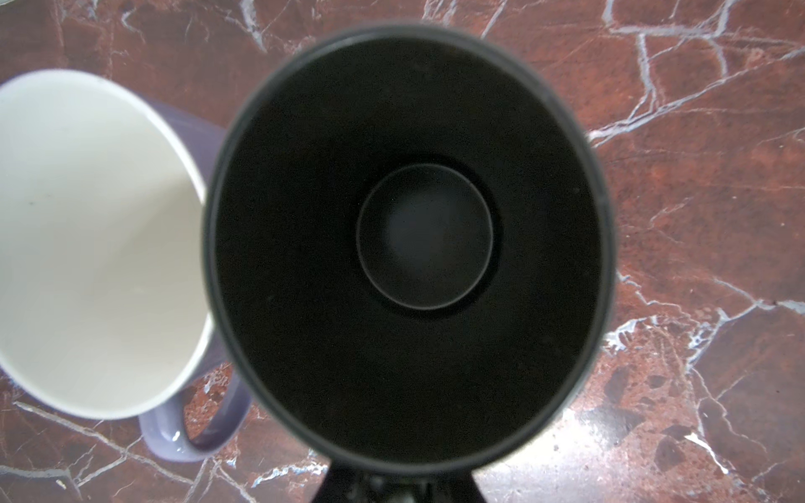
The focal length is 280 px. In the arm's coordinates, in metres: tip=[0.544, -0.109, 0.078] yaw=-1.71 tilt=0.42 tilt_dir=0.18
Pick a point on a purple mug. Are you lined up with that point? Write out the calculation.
Purple mug: at (87, 239)
Going straight down, the gripper lands at: (414, 339)
Error right in the image: about -0.117 m
Error up in the image: about 0.053 m
Image right, in the arm's axes = (cos(yaw), sin(yaw)) = (cos(-1.71), sin(-1.71)) = (-0.139, -0.990)
Image up, in the arm's axes = (-sin(yaw), cos(yaw)) = (0.990, -0.139)
Move = error right * image right + error up * image up = -0.117 * (-0.139, -0.990) + 0.053 * (0.990, -0.139) = (0.069, 0.108) m
Target = tip + move = (0.544, -0.109) + (0.069, 0.108) = (0.613, -0.001) m
Length of the move = sqrt(0.069^2 + 0.108^2) = 0.128 m
Lined up (within 0.02 m)? 0.128 >= 0.02, so no
